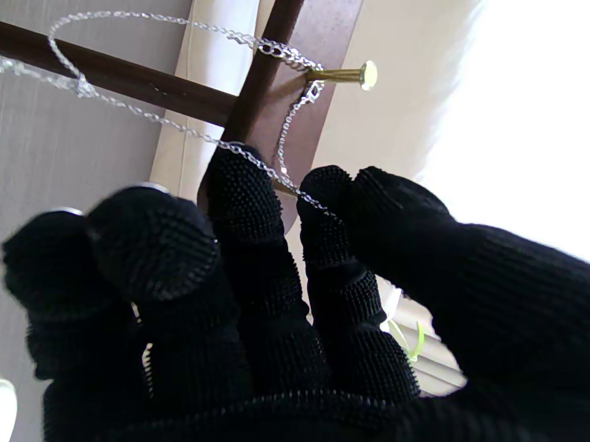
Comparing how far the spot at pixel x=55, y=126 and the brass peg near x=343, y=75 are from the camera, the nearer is the brass peg near x=343, y=75.
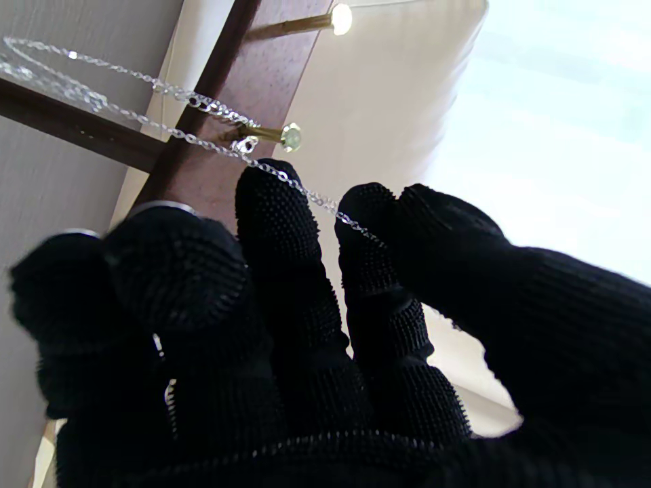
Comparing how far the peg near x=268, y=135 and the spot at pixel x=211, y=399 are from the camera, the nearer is the spot at pixel x=211, y=399.
